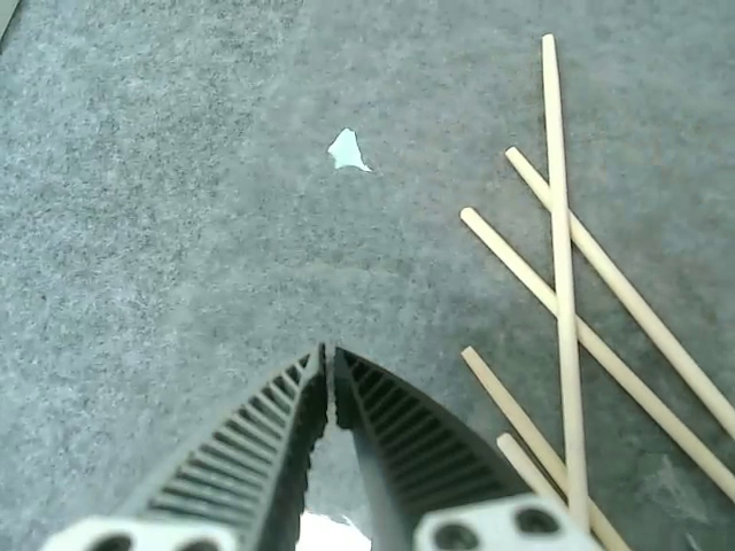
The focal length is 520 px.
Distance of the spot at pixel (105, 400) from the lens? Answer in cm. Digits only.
18.5
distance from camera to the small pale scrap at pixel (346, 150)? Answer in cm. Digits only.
19.5
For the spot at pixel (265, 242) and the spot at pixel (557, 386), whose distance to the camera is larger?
spot at pixel (265, 242)
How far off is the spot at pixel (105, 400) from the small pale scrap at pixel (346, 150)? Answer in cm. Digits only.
12.5
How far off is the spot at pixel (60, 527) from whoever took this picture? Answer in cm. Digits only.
17.6
